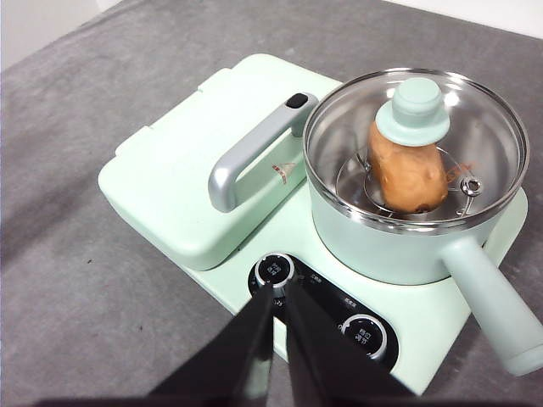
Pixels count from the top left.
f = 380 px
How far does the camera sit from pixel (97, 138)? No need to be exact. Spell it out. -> fifty-four centimetres
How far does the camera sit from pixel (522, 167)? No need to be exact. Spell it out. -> twenty-five centimetres
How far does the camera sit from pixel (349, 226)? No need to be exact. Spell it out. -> twenty-seven centimetres
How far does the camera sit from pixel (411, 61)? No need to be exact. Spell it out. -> fifty-six centimetres
